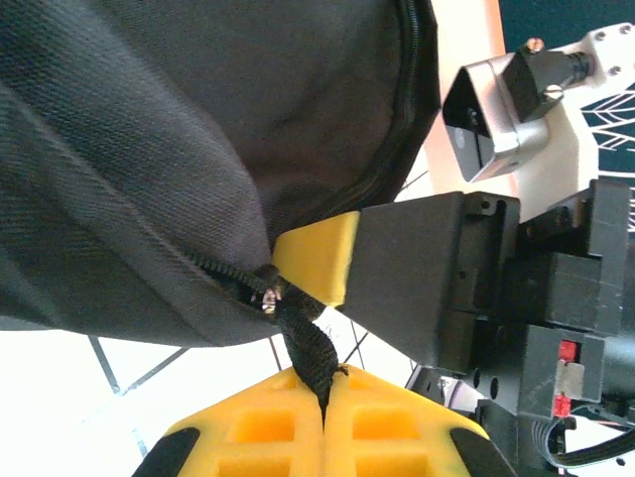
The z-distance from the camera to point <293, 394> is 0.075m.
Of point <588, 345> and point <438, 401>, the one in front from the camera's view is point <588, 345>.
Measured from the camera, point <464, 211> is 0.138m away.
